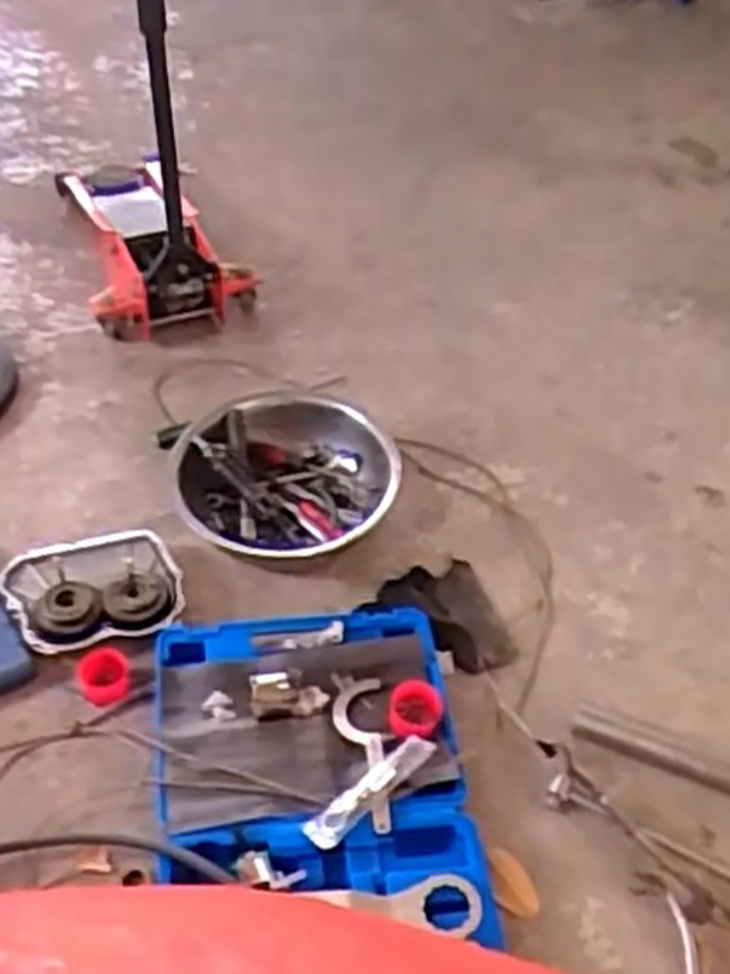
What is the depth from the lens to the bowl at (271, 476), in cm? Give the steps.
Edge pixels: (172, 475), (402, 475)
True size across the view ~ 37.8 cm
Apparent size = 402 - 172 = 230 px
Focal length ~ 1100 px
Depth = focal length * true size / apparent size = 1100 * 37.8 / 230 = 180.8 cm
